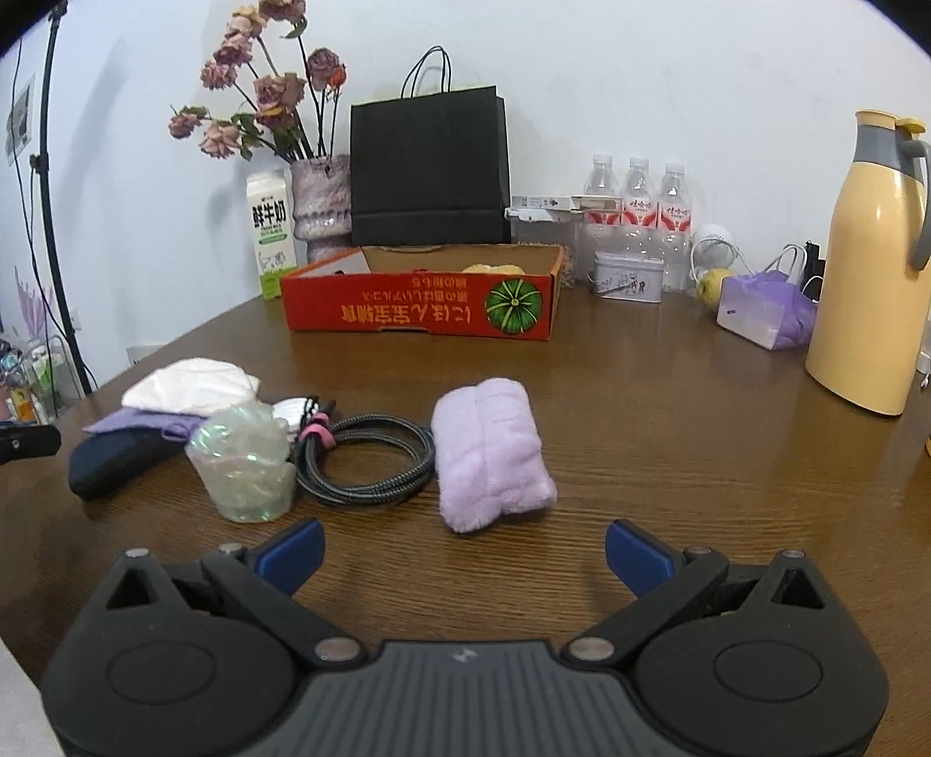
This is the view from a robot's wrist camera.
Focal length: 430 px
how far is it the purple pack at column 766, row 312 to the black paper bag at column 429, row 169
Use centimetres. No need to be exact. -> 52 cm
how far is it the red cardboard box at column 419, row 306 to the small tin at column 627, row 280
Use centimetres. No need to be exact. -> 32 cm
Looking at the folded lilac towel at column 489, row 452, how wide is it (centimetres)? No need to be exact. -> 5 cm
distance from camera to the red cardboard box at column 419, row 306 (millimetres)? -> 452 mm
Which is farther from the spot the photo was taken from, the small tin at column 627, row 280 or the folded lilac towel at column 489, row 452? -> the small tin
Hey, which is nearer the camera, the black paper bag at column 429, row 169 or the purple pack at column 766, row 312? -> the purple pack
